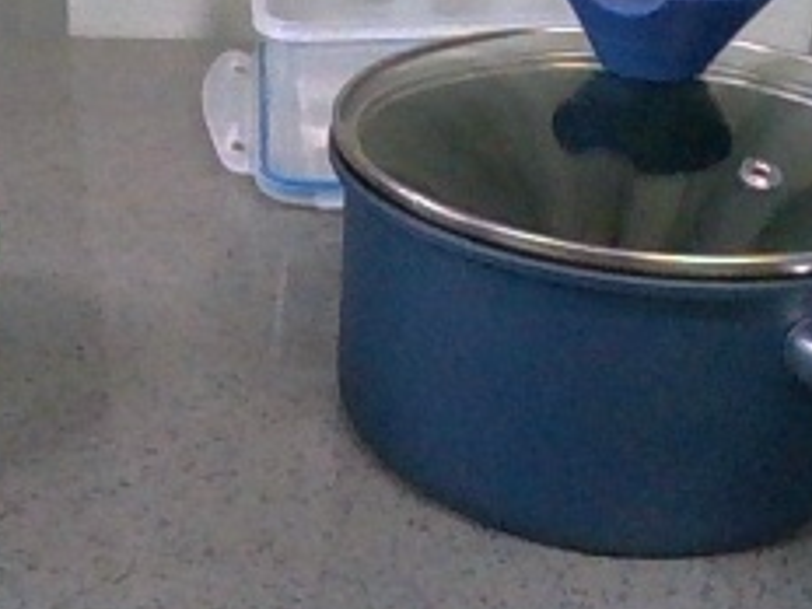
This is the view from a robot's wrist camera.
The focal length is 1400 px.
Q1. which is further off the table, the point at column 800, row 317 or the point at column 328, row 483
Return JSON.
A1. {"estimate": "point at column 800, row 317"}

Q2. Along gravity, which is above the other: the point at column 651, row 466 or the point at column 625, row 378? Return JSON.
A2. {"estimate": "point at column 625, row 378"}

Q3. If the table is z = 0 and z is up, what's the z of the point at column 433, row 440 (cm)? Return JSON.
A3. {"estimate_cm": 2.2}

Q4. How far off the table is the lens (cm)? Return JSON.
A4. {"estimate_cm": 22.9}

